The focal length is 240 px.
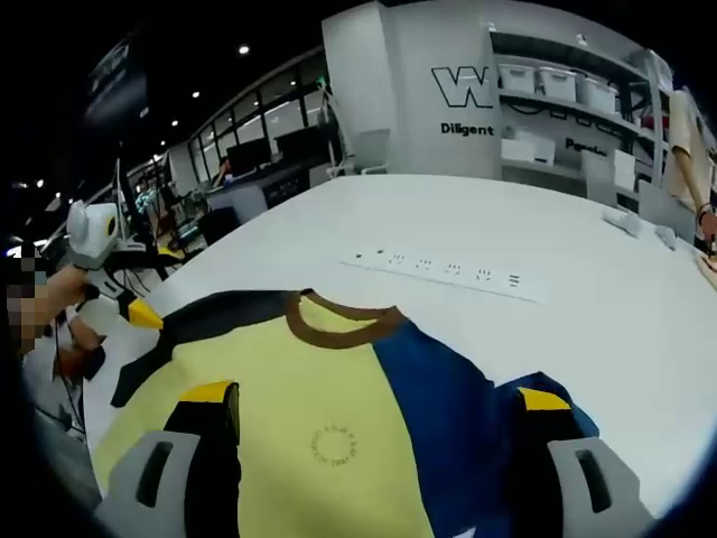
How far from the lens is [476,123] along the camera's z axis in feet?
5.744

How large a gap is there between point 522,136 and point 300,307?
2.055 metres

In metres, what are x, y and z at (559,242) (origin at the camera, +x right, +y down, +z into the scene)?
(0.341, -0.070, 0.327)

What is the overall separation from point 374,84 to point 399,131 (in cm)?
57.1

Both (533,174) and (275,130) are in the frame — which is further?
(275,130)

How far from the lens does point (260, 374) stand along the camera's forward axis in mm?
202

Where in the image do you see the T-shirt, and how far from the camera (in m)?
[336,414], 0.165 m

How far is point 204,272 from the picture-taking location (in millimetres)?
420

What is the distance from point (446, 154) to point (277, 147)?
286.9 cm

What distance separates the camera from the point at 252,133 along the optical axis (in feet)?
11.246

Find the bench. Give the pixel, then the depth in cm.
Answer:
(538,247), 32.3 cm

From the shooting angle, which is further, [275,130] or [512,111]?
[275,130]

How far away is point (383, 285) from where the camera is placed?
30.0cm

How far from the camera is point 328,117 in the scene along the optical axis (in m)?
1.977

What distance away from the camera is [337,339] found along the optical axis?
23.1cm

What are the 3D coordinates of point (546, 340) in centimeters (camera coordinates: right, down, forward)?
(17.7, 6.0, 18.8)

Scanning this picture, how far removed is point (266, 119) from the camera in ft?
10.327

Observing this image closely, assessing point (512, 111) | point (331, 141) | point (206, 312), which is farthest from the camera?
point (331, 141)

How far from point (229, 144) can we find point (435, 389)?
5657 millimetres
